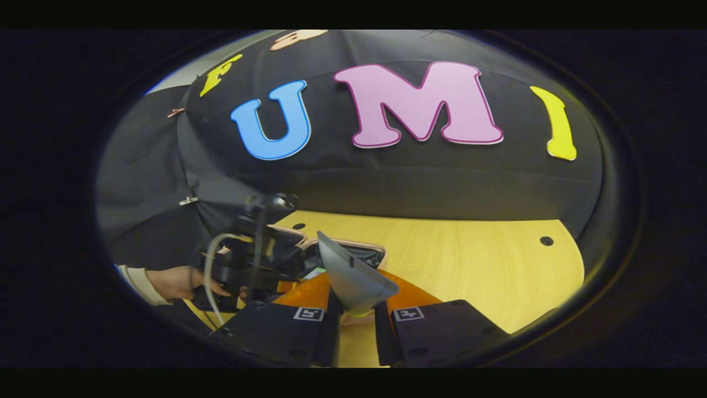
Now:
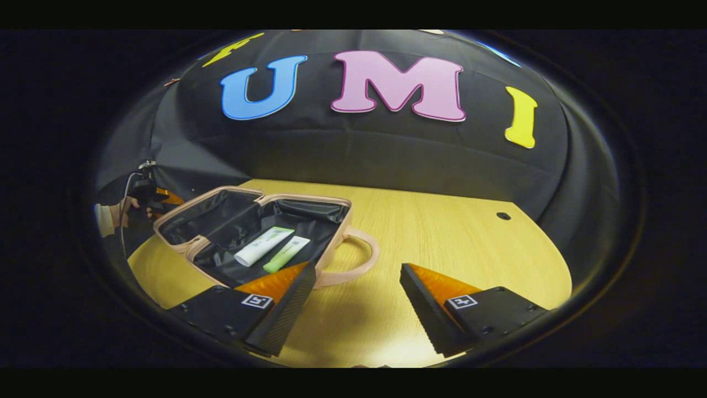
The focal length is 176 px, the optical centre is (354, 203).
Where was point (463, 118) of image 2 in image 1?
[500, 138]
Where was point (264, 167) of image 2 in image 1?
[305, 202]
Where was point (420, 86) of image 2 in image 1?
[443, 104]
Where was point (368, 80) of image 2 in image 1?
[383, 105]
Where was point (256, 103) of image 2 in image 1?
[277, 141]
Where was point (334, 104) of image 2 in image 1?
[356, 139]
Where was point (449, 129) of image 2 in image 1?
[487, 153]
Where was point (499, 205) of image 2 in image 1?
[544, 225]
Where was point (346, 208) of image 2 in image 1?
[381, 253]
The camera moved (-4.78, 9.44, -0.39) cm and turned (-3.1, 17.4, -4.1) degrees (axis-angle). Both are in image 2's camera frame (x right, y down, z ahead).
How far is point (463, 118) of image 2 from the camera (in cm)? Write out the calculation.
Match in image 1: (500, 138)
Lens distortion: too large to triangulate
Depth ~ 37.6 cm
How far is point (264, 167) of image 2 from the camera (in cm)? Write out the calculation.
Match in image 1: (305, 202)
Lens distortion: too large to triangulate
Depth ~ 60.2 cm
